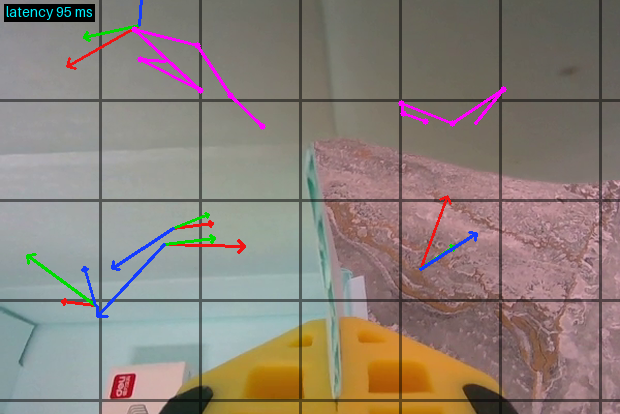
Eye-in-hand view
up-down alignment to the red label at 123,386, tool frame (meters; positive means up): -0.063
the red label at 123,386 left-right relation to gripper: left
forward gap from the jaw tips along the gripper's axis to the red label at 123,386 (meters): 0.038
